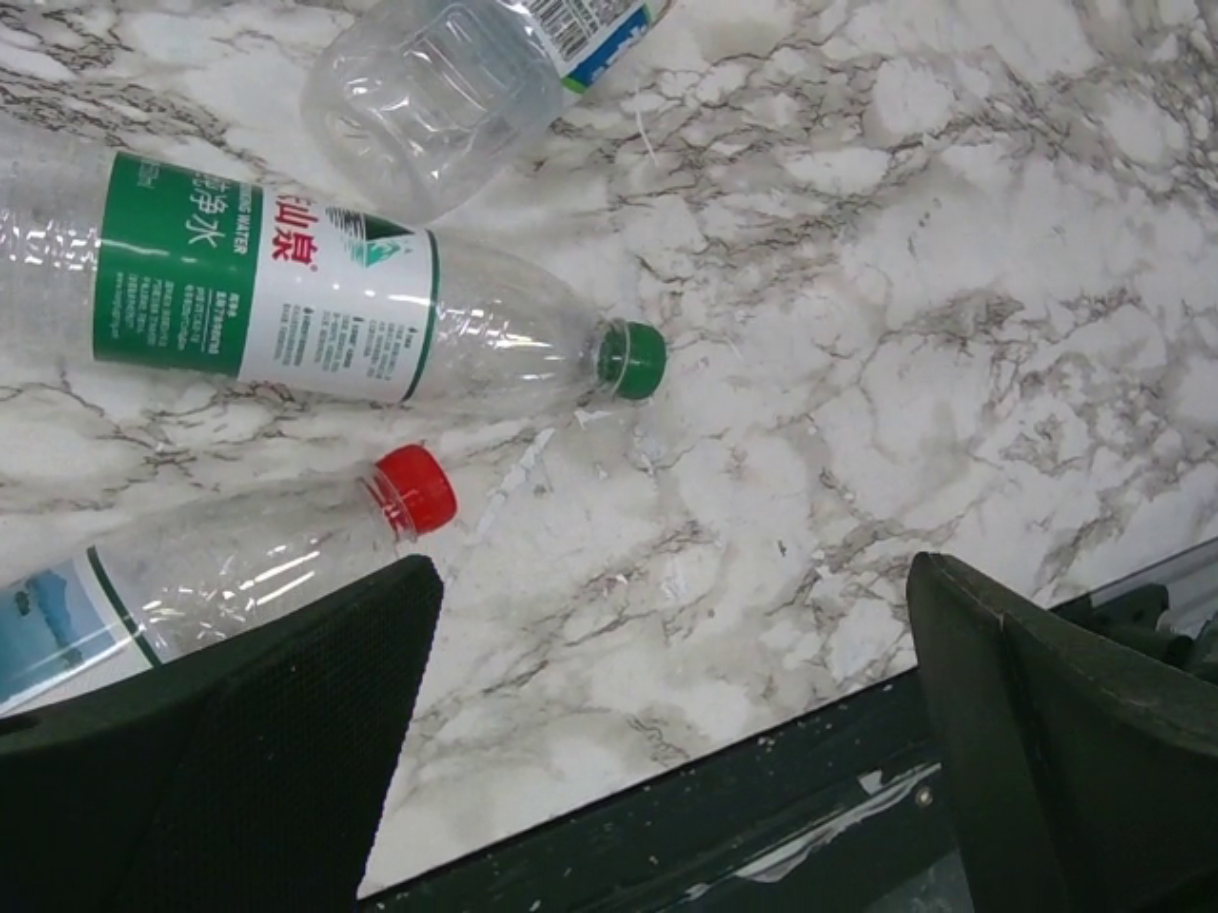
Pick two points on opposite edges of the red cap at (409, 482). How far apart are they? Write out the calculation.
Actual size ≈ 3.1 cm
Edges: (394, 451), (433, 529)
Size in the image = √((433 - 394)² + (529 - 451)²) = 87 px
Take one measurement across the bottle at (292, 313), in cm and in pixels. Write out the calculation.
Actual size ≈ 5.8 cm
Edges: (275, 383), (319, 206)
Size in the image = √((319 - 275)² + (383 - 206)²) = 182 px
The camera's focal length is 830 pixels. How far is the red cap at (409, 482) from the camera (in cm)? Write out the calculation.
Distance = focal length · actual size / size in the image = 830 · 3.1 / 87 = 29.6 cm
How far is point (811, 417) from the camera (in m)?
0.444
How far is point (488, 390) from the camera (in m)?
0.310
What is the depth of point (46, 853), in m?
0.060
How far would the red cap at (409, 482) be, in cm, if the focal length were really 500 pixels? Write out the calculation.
Distance = focal length · actual size / size in the image = 500 · 3.1 / 87 = 17.8 cm
